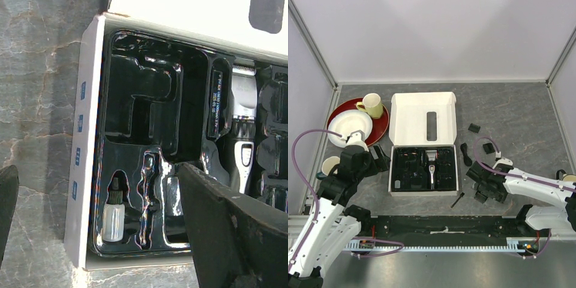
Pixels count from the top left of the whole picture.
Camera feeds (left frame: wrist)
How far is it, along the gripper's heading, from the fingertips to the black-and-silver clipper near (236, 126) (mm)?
119 millimeters
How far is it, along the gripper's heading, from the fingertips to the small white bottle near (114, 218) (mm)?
27 millimeters
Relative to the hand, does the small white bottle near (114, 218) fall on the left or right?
Right
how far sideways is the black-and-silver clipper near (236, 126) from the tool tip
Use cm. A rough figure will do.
Right by 14 centimeters
